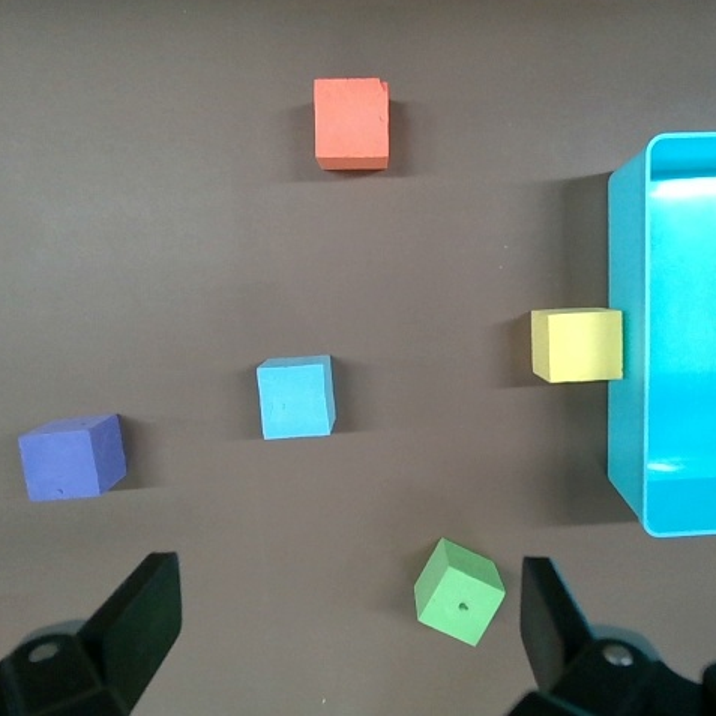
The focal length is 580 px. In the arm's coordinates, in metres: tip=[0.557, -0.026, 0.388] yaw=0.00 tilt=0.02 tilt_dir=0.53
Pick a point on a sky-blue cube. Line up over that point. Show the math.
Sky-blue cube: pixel (294, 386)
Going straight down, the gripper lands at: (372, 376)
Offset right in the picture ~ -0.065 m
Offset up in the picture ~ 0.001 m
Picture right, in the arm's axes = (cos(yaw), sin(yaw)) = (cos(0.00), sin(0.00)) = (1.000, 0.000)
Picture up, in the arm's axes = (-sin(yaw), cos(yaw)) = (0.000, 1.000)
Move = offset right * picture right + offset up * picture up = -0.065 * (1.000, 0.000) + 0.001 * (0.000, 1.000) = (-0.065, 0.001) m
Target = tip + move = (0.557, -0.026) + (-0.065, 0.001) = (0.492, -0.025) m
Distance to move = sqrt((-0.065)**2 + 0.001**2) = 0.065 m
Lined up already (within 0.02 m)? 0.065 >= 0.02, so no
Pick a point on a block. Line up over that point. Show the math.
Block: pixel (458, 589)
Going straight down, the gripper lands at: (372, 376)
Offset right in the picture ~ 0.075 m
Offset up in the picture ~ -0.187 m
Picture right, in the arm's axes = (cos(yaw), sin(yaw)) = (cos(0.00), sin(0.00)) = (1.000, 0.000)
Picture up, in the arm's axes = (-sin(yaw), cos(yaw)) = (0.000, 1.000)
Move = offset right * picture right + offset up * picture up = 0.075 * (1.000, 0.000) + (-0.187) * (0.000, 1.000) = (0.075, -0.187) m
Target = tip + move = (0.557, -0.026) + (0.075, -0.187) = (0.632, -0.213) m
Distance to move = sqrt(0.075**2 + (-0.187)**2) = 0.201 m
Lined up already (within 0.02 m)? 0.201 >= 0.02, so no
